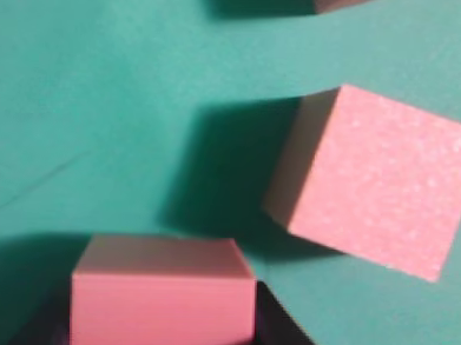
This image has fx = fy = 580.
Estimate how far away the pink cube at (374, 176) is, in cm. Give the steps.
True span ≈ 3.0 cm
Edge pixels: (347, 252), (401, 104)
Span in the image = sqrt((401 - 347)^2 + (252 - 104)^2) = 158 px
Depth = focal length * true span / span in the image = 580 * 3.0 / 158 = 11.0 cm
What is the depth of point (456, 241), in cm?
14.1
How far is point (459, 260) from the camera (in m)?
0.141
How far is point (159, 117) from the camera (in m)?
0.139
